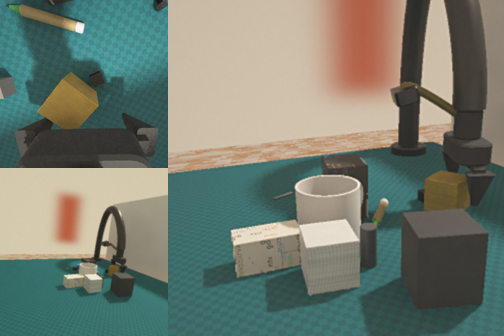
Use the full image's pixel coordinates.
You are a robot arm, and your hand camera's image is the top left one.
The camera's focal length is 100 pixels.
What distance separates the cube at (96, 79) from the camera?
Answer:
It's roughly 15.5 cm from the lens.
Estimate, in the real 3D scene, the distance from the spot at pixel (11, 156) to the cube at (96, 79).
Answer:
Just about 23.9 cm.
Measure the straight-line distance from the marker at (48, 18) to the block at (70, 103).
Answer:
It's about 11.5 cm.
The marker at (48, 18) is it farther from camera than the spot at pixel (52, 81)? (yes/no)
Answer:
No
What depth would a depth sensor at the camera report for the spot at pixel (32, 25)?
Answer:
Depth: 15.9 cm.
